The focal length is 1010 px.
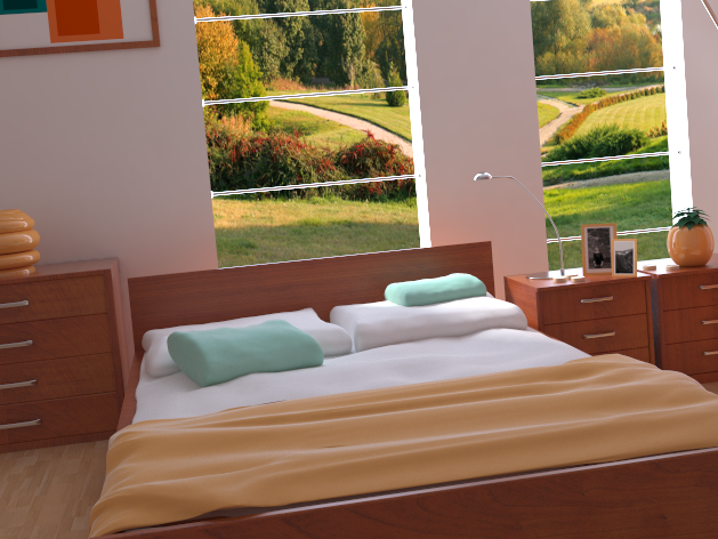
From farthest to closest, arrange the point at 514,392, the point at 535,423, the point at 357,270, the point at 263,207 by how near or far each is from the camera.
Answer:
the point at 263,207
the point at 357,270
the point at 514,392
the point at 535,423

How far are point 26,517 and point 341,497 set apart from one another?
1312 mm

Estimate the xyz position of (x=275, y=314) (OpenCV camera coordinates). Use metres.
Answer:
(-0.31, 0.16, 3.73)

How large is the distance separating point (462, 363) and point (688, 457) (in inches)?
40.7

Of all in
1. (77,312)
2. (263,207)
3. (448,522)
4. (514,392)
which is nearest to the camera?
(448,522)

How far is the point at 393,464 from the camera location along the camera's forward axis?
7.00 ft

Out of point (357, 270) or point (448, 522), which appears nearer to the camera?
point (448, 522)

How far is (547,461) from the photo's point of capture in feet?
6.94

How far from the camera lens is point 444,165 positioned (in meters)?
4.24

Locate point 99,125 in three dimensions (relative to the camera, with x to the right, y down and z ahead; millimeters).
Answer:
(-1023, -571, 3976)

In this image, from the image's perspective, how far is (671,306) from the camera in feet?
12.2

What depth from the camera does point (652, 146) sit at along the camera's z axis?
20.4 ft

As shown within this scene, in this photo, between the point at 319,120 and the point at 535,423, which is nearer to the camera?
the point at 535,423

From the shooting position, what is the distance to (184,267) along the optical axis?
4096 mm

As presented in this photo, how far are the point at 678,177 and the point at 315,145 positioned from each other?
242 cm

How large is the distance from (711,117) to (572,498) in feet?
9.29

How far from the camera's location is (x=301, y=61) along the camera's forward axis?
242 inches

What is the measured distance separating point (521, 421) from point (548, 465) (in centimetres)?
26

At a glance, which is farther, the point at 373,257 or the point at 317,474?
the point at 373,257

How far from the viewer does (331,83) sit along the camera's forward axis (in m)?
6.20

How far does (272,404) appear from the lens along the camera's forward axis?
2.63m

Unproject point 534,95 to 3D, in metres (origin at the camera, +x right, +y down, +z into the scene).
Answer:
(0.75, -0.74, 4.27)

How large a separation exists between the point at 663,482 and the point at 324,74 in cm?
447
